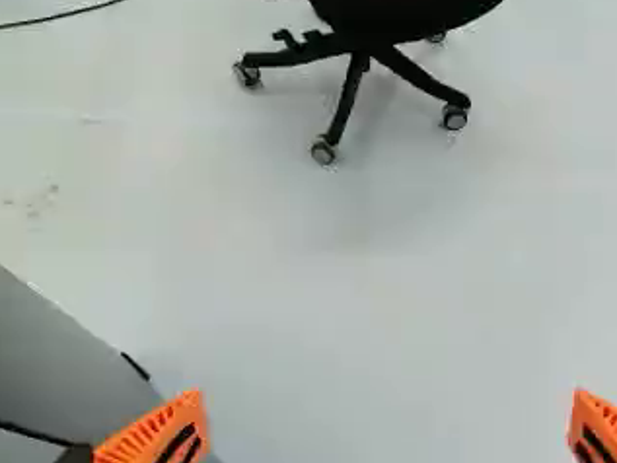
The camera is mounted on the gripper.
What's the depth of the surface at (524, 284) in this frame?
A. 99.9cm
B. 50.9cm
A. 99.9cm
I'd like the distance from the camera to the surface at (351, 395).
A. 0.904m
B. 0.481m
A. 0.904m
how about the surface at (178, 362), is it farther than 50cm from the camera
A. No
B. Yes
B. Yes
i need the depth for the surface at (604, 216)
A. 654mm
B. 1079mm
B. 1079mm
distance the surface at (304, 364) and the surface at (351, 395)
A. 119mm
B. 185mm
A. 119mm
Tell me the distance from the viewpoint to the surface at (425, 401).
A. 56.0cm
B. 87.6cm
B. 87.6cm
